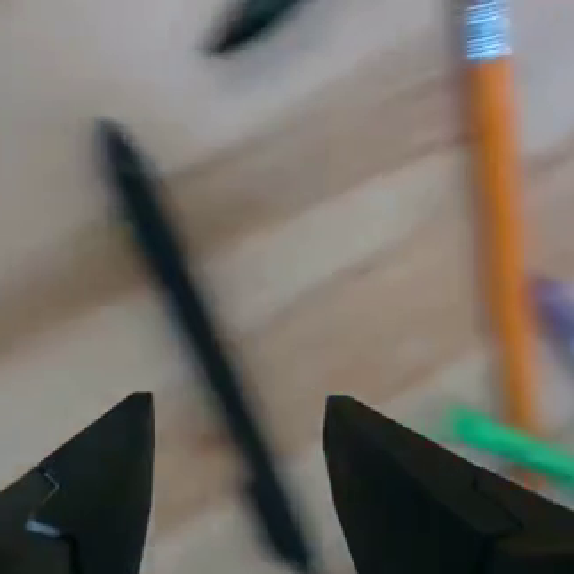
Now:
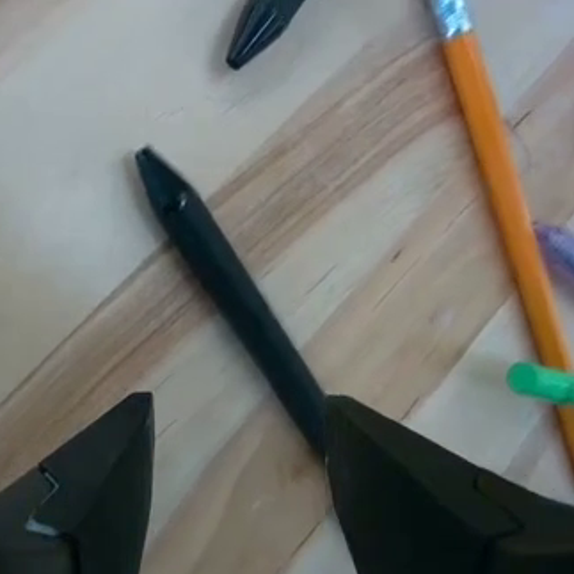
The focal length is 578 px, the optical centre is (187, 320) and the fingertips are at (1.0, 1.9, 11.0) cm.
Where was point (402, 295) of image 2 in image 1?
[360, 313]
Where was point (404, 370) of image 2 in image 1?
[345, 385]
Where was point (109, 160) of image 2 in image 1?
[66, 123]
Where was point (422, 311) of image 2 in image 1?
[377, 333]
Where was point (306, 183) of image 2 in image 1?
[281, 181]
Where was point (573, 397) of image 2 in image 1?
[520, 456]
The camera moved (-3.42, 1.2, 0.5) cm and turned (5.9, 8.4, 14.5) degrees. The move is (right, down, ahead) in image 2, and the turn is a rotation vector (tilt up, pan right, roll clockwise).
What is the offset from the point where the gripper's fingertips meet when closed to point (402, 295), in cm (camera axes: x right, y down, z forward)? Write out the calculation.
Match in image 1: (360, 313)
Lens distortion: small
With the camera's turn undone = (360, 313) rotated by (-5.9, -8.4, -14.5) degrees = (272, 340)
Shift in x = 272 − 402 = -130 px
Pixels from centre = 272 − 187 = 85 px
Depth = (focal length × move right − pixels from centre × move ahead) ÷ shift = (578 × (-3.42) − 85 × 0.5) ÷ (-130) = (-1976.76 − 42.5) ÷ (-130) = -2019.26 ÷ (-130) = 15.5 cm
Right of the camera = (x − centre x) × depth ÷ focal length = (402 − 187) × 15.5 ÷ 578 = 5.8 cm
Down from the camera = (y − centre y) × depth ÷ focal length = (295 − 320) × 15.5 ÷ 578 = -0.7 cm
Offset = (right, down, depth) − fingertips = (5.8, -0.7, 15.5) − (1.0, 1.9, 11.0) = (4.8, -2.6, 4.5) cm
Between the fingers? no
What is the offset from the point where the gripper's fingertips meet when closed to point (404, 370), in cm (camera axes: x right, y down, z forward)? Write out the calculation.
Match in image 1: (345, 385)
Lens distortion: small
With the camera's turn undone = (345, 385) rotated by (-5.9, -8.4, -14.5) degrees = (277, 412)
Shift in x = 277 − 404 = -127 px
Pixels from centre = 277 − 187 = 90 px
Depth = (focal length × move right − pixels from centre × move ahead) ÷ shift = (578 × (-3.42) − 90 × 0.5) ÷ (-127) = (-1976.76 − 45) ÷ (-127) = -2021.76 ÷ (-127) = 15.9 cm
Right of the camera = (x − centre x) × depth ÷ focal length = (404 − 187) × 15.9 ÷ 578 = 6.0 cm
Down from the camera = (y − centre y) × depth ÷ focal length = (370 − 320) × 15.9 ÷ 578 = 1.4 cm
Offset = (right, down, depth) − fingertips = (6.0, 1.4, 15.9) − (1.0, 1.9, 11.0) = (5.0, -0.5, 4.9) cm
Between the fingers? no
